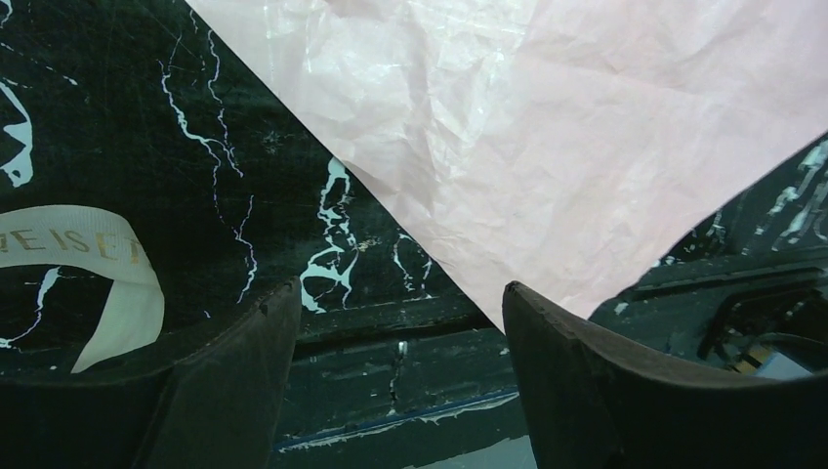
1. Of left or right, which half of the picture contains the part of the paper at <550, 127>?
right
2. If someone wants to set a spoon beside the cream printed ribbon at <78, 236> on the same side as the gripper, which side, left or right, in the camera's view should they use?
right
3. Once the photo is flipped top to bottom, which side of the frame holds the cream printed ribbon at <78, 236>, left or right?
left
